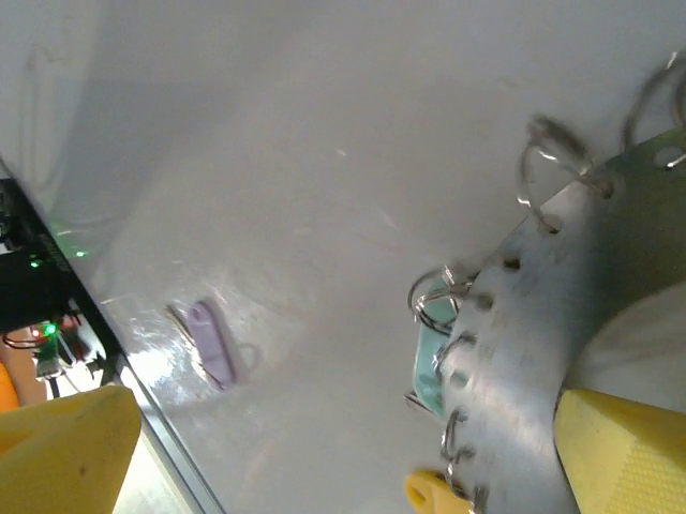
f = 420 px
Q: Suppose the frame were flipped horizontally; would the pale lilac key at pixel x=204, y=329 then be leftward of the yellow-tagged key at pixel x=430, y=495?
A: no
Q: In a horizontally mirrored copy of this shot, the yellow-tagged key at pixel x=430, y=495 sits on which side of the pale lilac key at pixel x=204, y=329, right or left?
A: left
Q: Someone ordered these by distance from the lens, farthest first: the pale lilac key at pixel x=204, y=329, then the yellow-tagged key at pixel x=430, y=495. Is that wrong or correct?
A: correct
